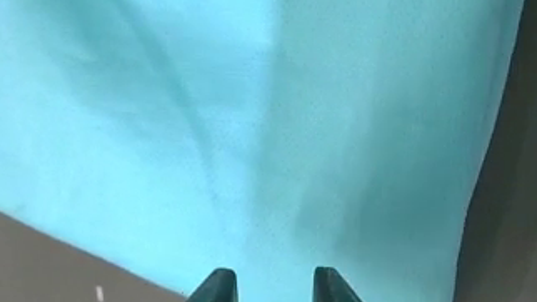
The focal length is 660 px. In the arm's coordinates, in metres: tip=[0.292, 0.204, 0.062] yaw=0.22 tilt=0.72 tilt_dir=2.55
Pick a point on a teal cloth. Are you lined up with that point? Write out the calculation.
Teal cloth: at (187, 27)
Spot straight below the gripper: (344, 225)
Error right in the picture ≈ -0.043 m
Error up in the picture ≈ 0.052 m
Picture right, in the arm's axes = (cos(yaw), sin(yaw)) = (cos(0.22), sin(0.22)) = (0.976, 0.218)
Picture up, in the arm's axes = (-sin(yaw), cos(yaw)) = (-0.218, 0.976)
Move = error right × picture right + error up × picture up = -0.043 × (0.976, 0.218) + 0.052 × (-0.218, 0.976) = (-0.053, 0.041) m
New position = tip + move = (0.292, 0.204) + (-0.053, 0.041) = (0.239, 0.245) m
Length of the move = √((-0.053)² + 0.041²) = 0.067 m
Lined up (within 0.02 m)? 0.067 ≥ 0.02, so no
